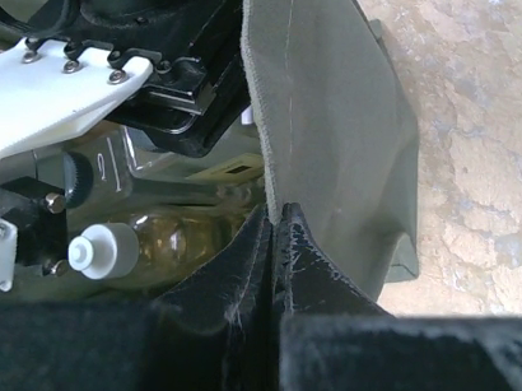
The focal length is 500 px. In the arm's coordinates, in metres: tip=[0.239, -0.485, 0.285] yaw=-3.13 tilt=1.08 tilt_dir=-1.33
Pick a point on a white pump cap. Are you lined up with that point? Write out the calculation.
White pump cap: pixel (103, 251)
Spot straight below the gripper: (426, 226)
Offset right in the image: about -0.142 m
Offset up in the image: about -0.015 m
Image right, in the arm's axes = (cos(yaw), sin(yaw)) = (cos(-3.13), sin(-3.13)) = (-1.000, -0.012)
Image up, in the arm's axes = (-sin(yaw), cos(yaw)) = (0.012, -1.000)
Move = offset right * image right + offset up * image up = -0.142 * (-1.000, -0.012) + (-0.015) * (0.012, -1.000) = (0.142, 0.017) m
Goal = tip + move = (0.239, -0.485) + (0.142, 0.017) = (0.381, -0.468) m
Distance to move = sqrt(0.142^2 + 0.017^2) = 0.143 m
Lined up (within 0.02 m)? 0.143 >= 0.02, so no
